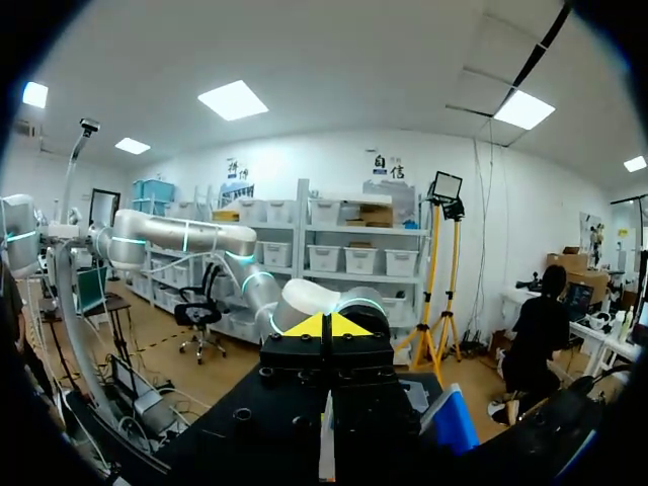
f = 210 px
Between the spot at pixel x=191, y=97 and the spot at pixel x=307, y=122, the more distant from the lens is the spot at pixel x=307, y=122.
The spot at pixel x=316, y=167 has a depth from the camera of 8.1 ft.
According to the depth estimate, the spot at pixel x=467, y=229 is 6.8 ft from the camera.
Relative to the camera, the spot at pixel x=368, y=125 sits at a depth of 7.5 ft.
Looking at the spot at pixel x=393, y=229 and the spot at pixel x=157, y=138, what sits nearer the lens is the spot at pixel x=393, y=229.
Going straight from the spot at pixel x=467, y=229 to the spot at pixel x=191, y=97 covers 11.1 ft.
